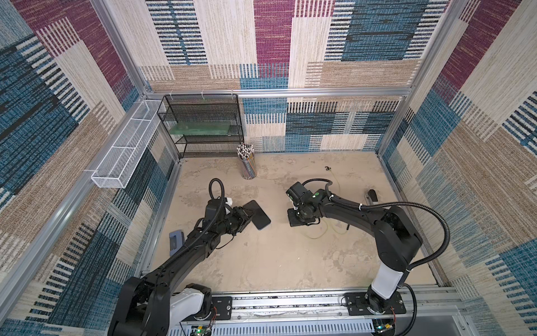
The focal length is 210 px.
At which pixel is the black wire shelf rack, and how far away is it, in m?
(199, 125), 1.089 m
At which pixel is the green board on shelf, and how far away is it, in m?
(185, 128), 0.996 m
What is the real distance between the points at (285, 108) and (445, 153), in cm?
69.0
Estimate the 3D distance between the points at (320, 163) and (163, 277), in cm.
94.1
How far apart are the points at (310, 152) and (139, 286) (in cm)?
104.6
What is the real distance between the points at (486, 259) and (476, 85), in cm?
55.0
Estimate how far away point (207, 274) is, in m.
0.823
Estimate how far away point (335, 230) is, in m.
0.942
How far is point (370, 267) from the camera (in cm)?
83.4
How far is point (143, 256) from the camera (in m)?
0.927
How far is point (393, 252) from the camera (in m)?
0.471
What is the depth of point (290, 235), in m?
0.919
